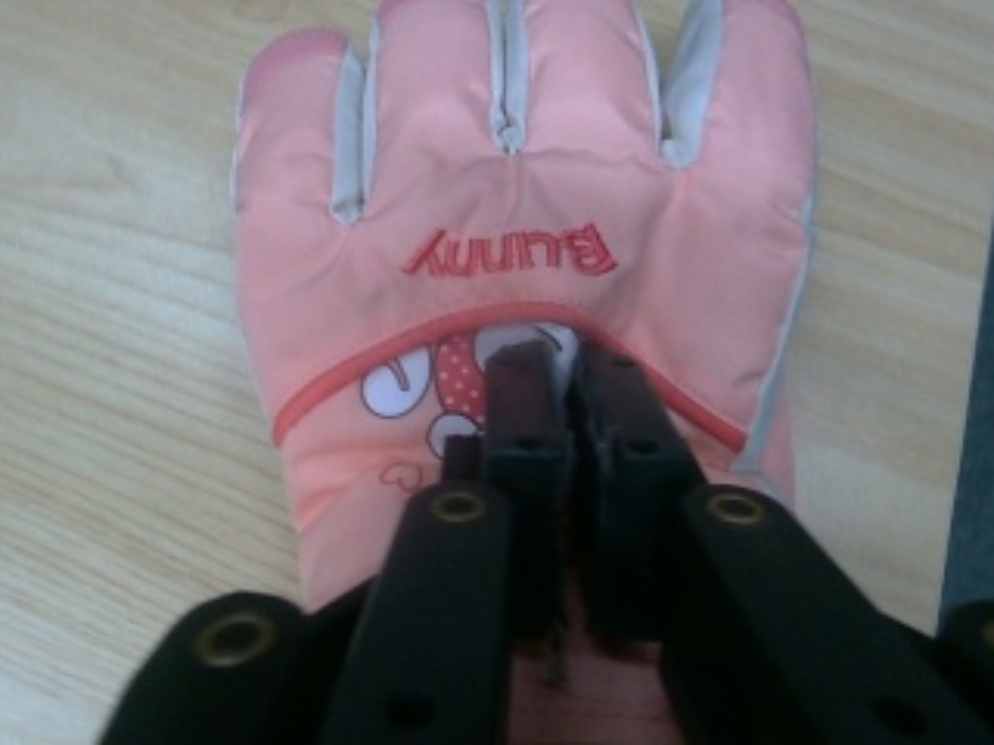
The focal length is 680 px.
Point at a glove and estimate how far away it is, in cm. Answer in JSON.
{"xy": [507, 190], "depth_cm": 11.0}
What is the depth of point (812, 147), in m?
0.128
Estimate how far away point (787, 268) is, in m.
0.114
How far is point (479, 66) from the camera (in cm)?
12.4
